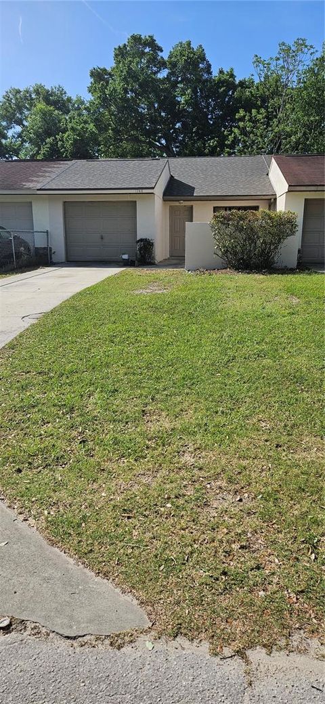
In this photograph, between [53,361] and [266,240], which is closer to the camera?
[53,361]

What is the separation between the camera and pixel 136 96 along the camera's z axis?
109ft

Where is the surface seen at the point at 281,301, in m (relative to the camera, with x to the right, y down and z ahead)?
(2.17, -0.92, 7.93)

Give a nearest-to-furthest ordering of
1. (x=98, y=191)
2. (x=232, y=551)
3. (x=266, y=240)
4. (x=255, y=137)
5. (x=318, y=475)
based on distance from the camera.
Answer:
(x=232, y=551)
(x=318, y=475)
(x=266, y=240)
(x=98, y=191)
(x=255, y=137)

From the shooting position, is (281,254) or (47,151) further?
(47,151)

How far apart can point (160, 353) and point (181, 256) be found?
44.6 feet

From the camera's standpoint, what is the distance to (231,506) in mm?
2875

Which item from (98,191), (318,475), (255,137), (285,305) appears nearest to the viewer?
(318,475)

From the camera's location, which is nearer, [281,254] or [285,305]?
[285,305]

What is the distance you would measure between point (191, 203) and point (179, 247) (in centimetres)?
188

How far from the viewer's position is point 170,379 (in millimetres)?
4727

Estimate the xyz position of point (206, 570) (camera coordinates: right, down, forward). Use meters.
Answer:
(0.24, 1.19, 2.37)

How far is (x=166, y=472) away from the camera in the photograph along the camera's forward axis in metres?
3.24

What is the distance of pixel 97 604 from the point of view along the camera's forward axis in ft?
7.26

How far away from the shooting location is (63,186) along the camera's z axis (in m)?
16.2

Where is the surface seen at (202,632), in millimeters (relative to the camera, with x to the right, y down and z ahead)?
(188, 1310, 2025)

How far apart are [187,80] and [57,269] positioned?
2699cm

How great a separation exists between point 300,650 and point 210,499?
110cm

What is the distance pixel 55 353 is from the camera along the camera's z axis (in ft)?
18.2

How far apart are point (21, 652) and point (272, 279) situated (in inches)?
372

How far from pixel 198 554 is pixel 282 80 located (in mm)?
32666

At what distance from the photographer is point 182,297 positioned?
8320 mm

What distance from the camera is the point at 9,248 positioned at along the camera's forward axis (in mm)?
14289
